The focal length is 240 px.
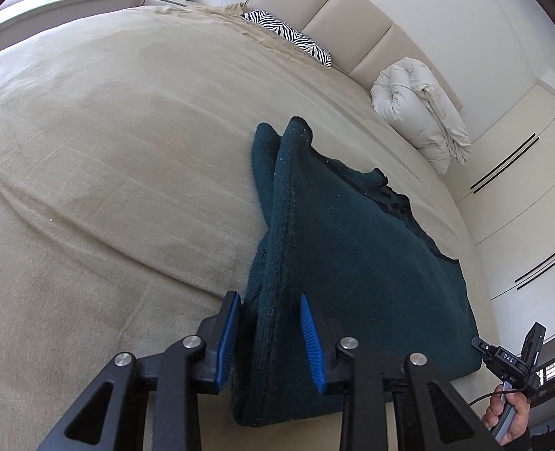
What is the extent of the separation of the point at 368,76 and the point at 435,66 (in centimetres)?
66.3

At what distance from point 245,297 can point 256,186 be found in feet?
0.29

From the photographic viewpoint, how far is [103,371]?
0.163 ft

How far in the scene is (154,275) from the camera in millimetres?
102

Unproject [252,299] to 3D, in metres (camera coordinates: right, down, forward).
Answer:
(-0.013, 0.039, 0.119)

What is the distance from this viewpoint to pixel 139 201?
0.12m

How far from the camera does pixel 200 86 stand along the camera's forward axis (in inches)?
8.69

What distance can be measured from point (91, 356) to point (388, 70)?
5.726 ft

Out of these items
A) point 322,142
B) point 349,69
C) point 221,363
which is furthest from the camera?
point 349,69

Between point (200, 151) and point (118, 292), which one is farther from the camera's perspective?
point (200, 151)

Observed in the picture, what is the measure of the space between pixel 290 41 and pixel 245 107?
118.1 centimetres

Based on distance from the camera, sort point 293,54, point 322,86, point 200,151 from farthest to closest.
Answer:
point 293,54 > point 322,86 > point 200,151

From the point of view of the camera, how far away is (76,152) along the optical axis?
4.00 inches

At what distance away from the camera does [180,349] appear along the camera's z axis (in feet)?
0.22

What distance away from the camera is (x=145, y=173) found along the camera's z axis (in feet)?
0.42

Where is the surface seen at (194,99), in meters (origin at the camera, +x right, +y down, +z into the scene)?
(-0.081, -0.126, 0.200)

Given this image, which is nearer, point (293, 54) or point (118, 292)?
point (118, 292)

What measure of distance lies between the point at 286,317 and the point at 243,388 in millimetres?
44

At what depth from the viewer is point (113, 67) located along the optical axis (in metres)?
0.16

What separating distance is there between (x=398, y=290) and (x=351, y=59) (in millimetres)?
1679

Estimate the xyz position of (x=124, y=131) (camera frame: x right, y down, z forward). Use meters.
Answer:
(-0.107, -0.067, 0.132)

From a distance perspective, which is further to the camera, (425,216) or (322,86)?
(322,86)

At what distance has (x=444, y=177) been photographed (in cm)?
203.0
